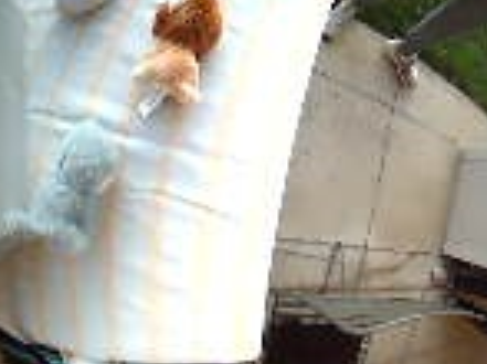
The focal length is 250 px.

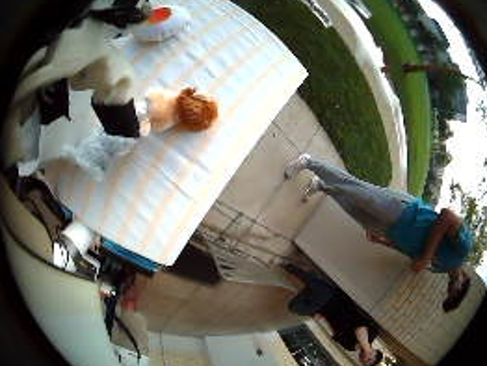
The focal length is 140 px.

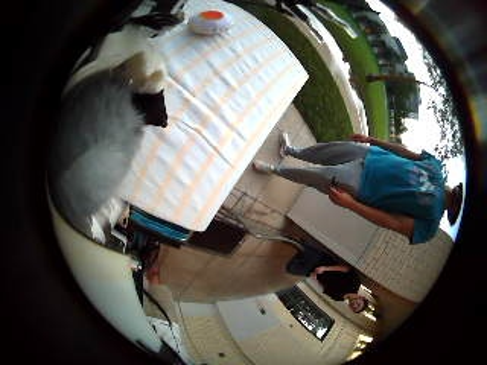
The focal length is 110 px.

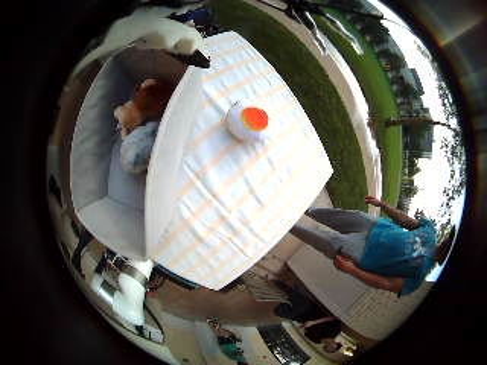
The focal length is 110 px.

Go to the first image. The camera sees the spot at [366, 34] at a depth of 1.205 m.
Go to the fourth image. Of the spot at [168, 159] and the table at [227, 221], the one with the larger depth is the table at [227, 221].
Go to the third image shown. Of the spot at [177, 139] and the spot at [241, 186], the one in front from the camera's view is the spot at [177, 139].
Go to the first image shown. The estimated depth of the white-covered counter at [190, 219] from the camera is 0.360 m.
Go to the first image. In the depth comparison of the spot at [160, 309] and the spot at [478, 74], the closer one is the spot at [160, 309].
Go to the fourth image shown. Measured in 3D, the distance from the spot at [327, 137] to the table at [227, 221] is 1.725 m.
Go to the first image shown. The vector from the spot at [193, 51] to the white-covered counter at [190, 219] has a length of 0.217 m.
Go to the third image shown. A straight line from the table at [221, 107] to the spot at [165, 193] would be 0.261 m long.
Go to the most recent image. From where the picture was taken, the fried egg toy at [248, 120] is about 0.235 m away.
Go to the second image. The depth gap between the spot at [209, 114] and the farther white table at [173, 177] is 0.059 m.
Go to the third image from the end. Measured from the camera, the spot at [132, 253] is 0.369 m away.
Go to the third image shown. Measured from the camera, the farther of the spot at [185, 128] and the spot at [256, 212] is the spot at [256, 212].
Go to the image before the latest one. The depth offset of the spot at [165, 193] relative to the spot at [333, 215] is -0.927 m.
